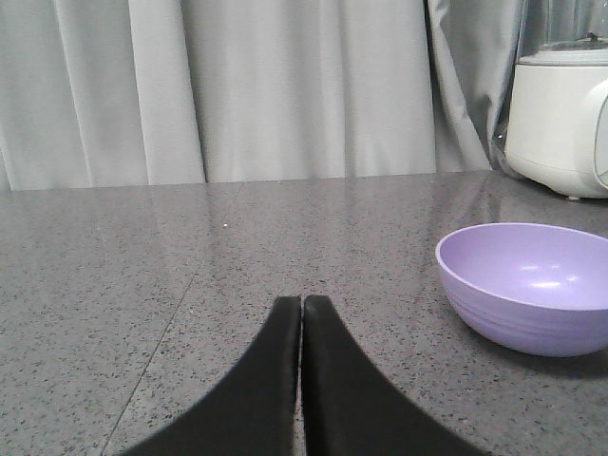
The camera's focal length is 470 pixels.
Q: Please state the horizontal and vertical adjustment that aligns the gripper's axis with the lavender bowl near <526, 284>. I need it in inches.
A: right 6.9; down 4.4
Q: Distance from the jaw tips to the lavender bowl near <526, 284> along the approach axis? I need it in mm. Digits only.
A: 217
